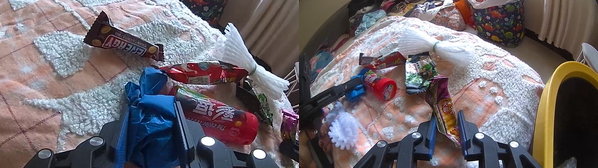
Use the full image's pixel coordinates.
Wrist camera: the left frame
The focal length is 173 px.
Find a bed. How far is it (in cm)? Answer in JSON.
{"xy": [10, 64], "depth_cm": 10.8}
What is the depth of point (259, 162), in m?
0.06
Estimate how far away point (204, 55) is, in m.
0.21
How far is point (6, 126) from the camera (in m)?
0.08
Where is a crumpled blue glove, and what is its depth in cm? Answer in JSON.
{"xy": [150, 137], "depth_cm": 9.4}
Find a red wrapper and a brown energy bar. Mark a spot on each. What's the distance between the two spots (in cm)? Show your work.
Red wrapper: at (203, 72), depth ≈ 16.1 cm
Brown energy bar: at (122, 43), depth ≈ 15.1 cm
Offset across the image ≈ 8.1 cm
Depth offset = 16.1 − 15.1 = 1.0 cm
Total distance = √(offset across the image² + depth offset²) = √(8.1² + 1.0²) = 8.2 cm
